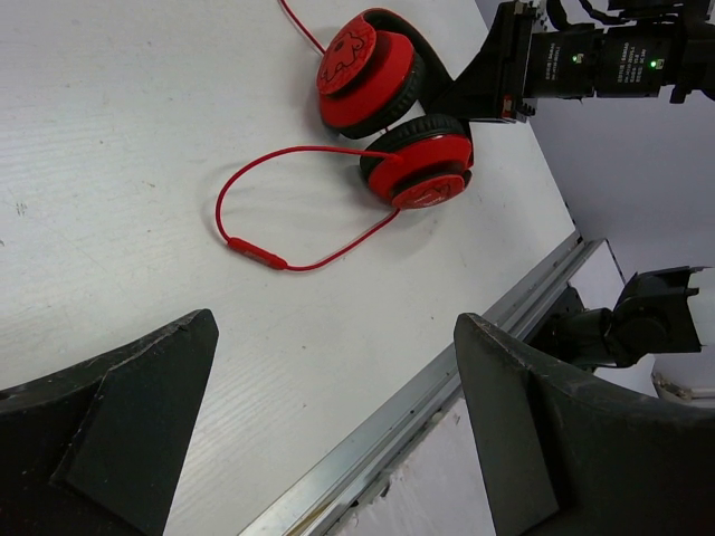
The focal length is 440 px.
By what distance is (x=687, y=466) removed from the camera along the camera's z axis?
2.00 inches

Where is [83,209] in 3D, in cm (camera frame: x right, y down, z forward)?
(-14.1, -3.3, 23.0)

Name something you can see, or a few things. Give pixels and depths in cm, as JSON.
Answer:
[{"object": "headphones", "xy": [362, 61], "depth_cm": 30.1}]

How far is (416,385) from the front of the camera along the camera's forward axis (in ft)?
1.167

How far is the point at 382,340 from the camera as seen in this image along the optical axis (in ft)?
1.130

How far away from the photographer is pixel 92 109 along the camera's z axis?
0.247 m

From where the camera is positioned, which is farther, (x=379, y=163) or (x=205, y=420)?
(x=379, y=163)

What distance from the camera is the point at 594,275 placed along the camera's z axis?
25.69 inches

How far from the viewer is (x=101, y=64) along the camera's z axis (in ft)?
0.842

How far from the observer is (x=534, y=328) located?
496 mm

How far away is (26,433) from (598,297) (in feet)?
2.331

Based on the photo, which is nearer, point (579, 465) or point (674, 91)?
point (579, 465)

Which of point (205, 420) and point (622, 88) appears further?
point (622, 88)

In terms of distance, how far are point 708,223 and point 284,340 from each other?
0.661m

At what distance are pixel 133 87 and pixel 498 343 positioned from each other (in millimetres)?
265

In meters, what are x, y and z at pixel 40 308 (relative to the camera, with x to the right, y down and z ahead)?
(-0.147, 0.017, 0.207)

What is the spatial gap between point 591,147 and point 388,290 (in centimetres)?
50.6

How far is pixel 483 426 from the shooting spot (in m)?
0.118
